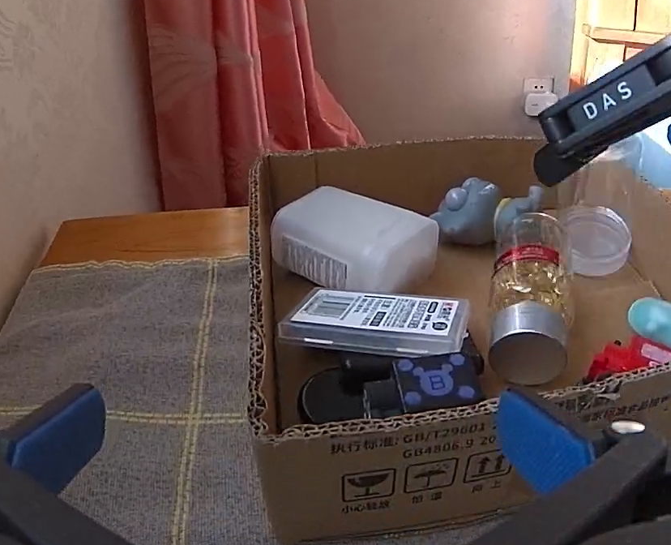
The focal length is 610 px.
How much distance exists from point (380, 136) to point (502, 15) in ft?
1.443

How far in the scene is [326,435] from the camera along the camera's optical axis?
0.196 meters

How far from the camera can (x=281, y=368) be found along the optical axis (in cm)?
30.7

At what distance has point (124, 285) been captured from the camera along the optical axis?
384 mm

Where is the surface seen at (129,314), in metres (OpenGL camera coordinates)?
(-0.127, -0.026, -0.357)

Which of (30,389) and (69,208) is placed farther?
(69,208)

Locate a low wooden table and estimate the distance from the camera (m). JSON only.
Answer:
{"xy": [147, 233], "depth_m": 0.454}

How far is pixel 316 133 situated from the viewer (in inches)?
45.91

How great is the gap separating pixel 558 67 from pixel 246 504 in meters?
1.479

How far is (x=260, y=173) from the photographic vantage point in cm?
37.3

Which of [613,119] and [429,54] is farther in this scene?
[429,54]

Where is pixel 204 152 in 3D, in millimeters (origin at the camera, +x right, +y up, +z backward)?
(-196, 179, -882)

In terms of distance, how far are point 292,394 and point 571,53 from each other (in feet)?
4.704

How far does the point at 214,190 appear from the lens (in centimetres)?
92.2

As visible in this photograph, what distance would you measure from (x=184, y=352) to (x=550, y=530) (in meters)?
0.293

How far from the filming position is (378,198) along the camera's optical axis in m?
0.424

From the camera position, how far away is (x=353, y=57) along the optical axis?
1369mm

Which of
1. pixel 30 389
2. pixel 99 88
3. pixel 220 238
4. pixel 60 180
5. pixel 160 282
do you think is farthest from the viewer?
pixel 99 88

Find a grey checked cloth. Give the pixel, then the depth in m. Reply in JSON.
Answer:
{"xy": [139, 341], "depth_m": 0.341}
